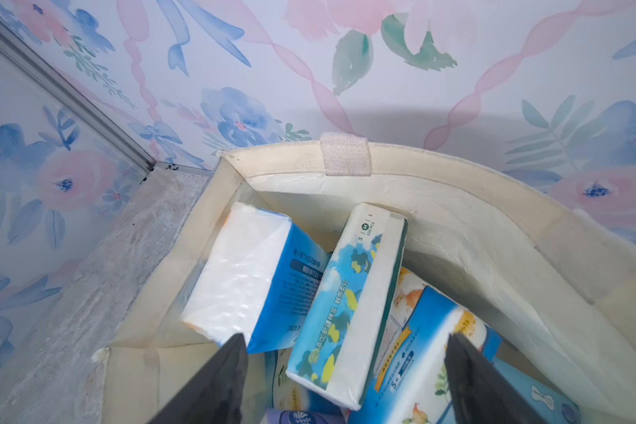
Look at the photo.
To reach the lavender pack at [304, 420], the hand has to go left.
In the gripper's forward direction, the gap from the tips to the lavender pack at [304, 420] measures 0.06 m.
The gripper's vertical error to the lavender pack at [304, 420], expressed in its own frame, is 0.17 m down.
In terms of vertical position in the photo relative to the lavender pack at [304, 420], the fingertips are further up.
